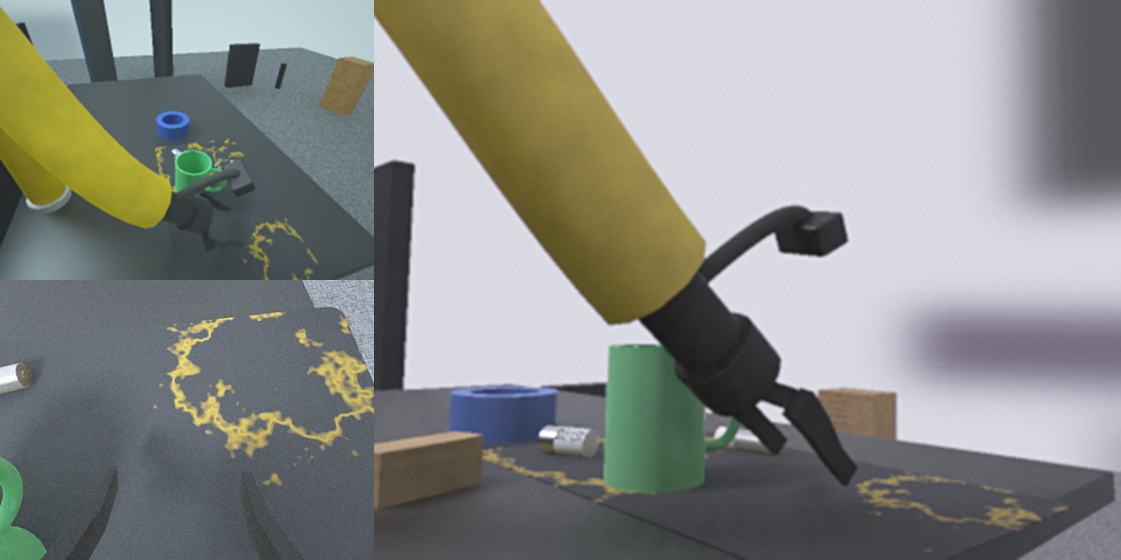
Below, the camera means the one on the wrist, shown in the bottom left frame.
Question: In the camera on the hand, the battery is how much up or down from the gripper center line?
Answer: In the wrist view, the vertical jog that puts the tool tip in line with the battery is 1.2 inches up.

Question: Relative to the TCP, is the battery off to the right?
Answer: no

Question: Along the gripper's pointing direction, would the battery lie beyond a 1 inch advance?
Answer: yes

